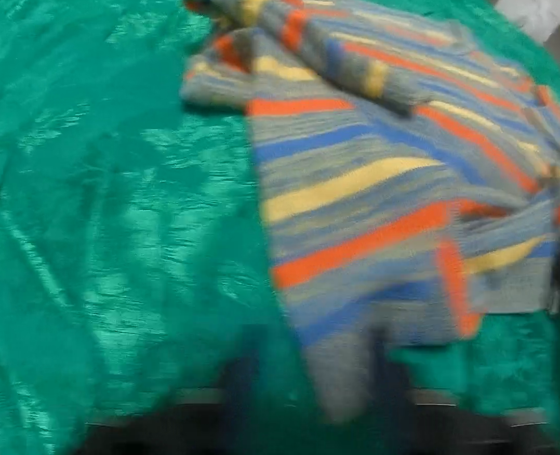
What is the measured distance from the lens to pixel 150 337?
9.7 cm

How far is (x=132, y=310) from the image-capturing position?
3.93 inches

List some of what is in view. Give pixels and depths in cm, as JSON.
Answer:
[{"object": "green bedspread", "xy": [57, 219], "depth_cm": 10.6}, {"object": "striped sweater", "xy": [369, 179], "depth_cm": 12.1}]

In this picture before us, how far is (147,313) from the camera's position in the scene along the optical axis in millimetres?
100

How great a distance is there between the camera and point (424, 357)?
0.111 meters

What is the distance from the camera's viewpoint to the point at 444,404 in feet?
0.217

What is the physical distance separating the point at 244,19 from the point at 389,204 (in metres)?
0.130

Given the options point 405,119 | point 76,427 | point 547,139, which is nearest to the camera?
point 76,427

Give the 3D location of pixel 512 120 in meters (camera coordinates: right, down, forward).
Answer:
(0.194, -0.097, 0.208)

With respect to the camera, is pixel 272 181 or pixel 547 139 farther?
pixel 547 139

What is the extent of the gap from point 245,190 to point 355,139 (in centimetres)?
5.3

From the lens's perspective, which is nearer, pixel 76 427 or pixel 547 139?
pixel 76 427

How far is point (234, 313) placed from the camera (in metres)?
0.105

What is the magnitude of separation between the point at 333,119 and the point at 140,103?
96 millimetres

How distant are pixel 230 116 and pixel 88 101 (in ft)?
0.264

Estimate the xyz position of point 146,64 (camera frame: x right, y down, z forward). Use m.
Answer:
(-0.080, -0.096, 0.159)

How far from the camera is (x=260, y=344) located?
103mm

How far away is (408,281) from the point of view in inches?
4.25
